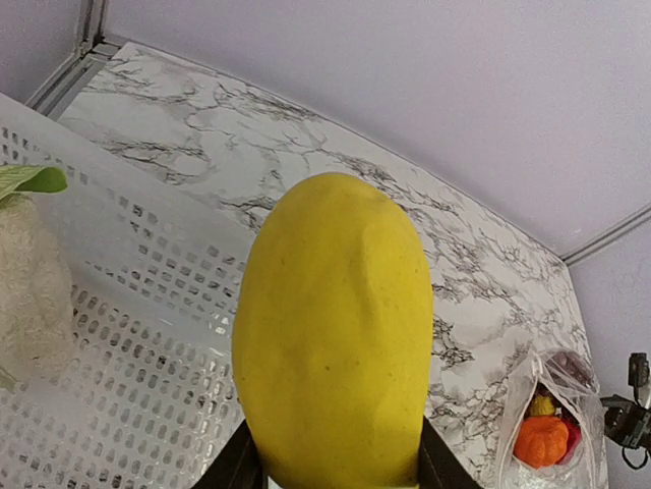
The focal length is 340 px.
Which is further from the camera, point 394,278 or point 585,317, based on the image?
point 585,317

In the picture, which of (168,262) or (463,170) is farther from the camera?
(463,170)

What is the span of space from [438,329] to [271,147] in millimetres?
302

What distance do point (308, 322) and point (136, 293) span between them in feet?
0.63

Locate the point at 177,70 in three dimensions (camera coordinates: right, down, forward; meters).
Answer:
(-0.200, -0.233, 0.372)

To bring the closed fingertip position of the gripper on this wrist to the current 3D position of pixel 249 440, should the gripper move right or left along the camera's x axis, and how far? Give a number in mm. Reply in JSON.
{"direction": "left", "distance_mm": 22}

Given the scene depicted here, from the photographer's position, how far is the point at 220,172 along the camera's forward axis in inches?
13.29

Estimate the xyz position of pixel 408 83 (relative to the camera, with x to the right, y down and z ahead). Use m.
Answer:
(0.113, -0.247, 0.456)

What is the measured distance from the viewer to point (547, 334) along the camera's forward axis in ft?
1.87

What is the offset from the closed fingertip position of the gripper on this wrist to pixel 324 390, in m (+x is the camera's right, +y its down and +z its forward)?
(-0.002, -0.023, -0.022)

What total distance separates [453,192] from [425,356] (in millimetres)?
564

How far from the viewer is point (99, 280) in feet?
0.69

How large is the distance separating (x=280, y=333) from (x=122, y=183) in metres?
0.15

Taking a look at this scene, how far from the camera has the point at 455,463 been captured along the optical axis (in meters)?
0.06

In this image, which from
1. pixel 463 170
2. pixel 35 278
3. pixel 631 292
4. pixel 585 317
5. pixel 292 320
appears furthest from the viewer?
pixel 585 317

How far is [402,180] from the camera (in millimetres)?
514

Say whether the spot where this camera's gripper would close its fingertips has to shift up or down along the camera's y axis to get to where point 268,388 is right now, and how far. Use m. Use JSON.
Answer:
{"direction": "up", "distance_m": 0.021}

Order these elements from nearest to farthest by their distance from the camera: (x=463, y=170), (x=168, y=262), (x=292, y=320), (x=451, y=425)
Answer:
(x=292, y=320)
(x=168, y=262)
(x=451, y=425)
(x=463, y=170)

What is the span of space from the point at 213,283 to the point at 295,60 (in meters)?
0.36

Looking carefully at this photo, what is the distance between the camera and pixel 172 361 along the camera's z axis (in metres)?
0.23

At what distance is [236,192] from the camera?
1.107ft

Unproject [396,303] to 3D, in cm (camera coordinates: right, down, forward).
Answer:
(1.5, 1.2, 8.1)

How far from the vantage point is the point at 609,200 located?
0.64m

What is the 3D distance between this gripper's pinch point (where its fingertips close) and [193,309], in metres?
0.16

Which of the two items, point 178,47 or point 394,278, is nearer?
point 394,278

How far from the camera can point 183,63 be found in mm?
383

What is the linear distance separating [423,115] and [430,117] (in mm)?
14
